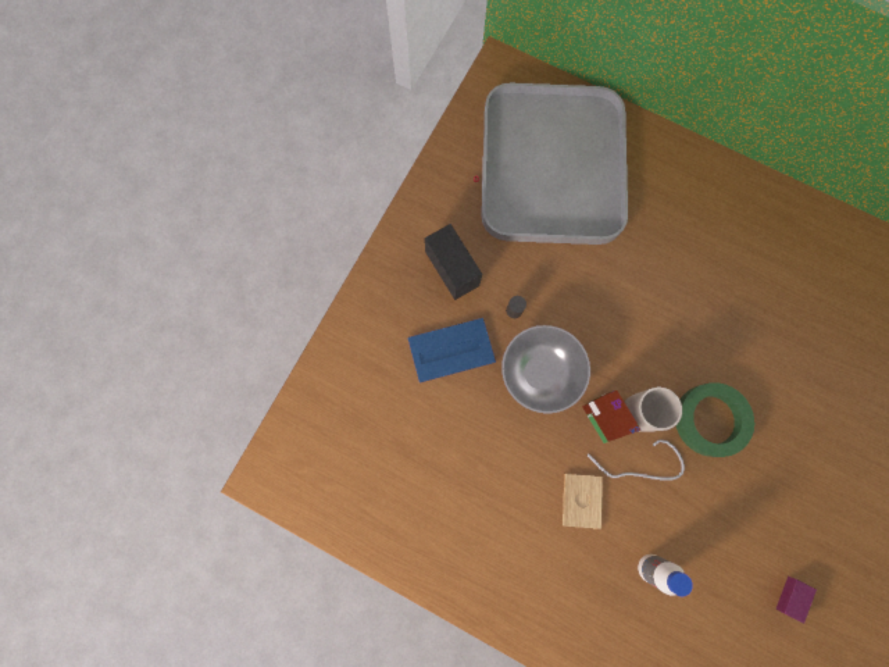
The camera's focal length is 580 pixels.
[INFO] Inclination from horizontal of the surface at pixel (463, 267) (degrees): 0°
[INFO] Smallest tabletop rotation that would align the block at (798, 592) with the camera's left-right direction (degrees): 63°
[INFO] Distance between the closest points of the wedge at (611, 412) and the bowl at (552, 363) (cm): 2.6 cm
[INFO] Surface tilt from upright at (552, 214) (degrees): 90°
